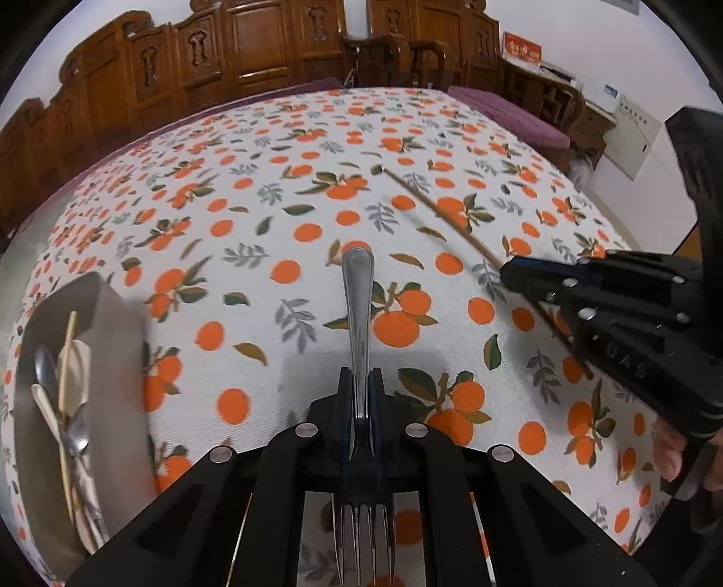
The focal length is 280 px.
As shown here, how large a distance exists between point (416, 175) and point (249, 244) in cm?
17.5

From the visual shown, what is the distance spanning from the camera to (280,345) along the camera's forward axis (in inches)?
6.16

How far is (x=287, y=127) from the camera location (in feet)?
1.061

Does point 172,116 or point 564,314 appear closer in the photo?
point 564,314

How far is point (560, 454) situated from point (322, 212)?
24.8 centimetres

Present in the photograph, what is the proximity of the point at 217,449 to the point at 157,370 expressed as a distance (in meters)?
0.118

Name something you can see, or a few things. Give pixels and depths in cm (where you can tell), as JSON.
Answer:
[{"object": "grey rectangular metal tray", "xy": [113, 316]}, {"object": "polished stainless-steel fork", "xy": [358, 316], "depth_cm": 16.4}]

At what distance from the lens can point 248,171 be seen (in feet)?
0.842

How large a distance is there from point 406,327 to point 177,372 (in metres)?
0.146

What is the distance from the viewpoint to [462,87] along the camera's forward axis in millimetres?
915

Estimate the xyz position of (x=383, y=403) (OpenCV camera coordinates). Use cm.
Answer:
(0.8, 3.4, 9.5)

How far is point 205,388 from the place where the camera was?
0.140 metres

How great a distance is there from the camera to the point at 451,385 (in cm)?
14.6

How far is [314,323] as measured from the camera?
0.165m

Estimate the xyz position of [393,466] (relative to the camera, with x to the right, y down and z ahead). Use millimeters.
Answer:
(9, 46, 70)

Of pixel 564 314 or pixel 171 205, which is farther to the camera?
pixel 171 205

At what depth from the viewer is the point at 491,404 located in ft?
0.459

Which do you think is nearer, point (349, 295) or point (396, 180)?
point (349, 295)
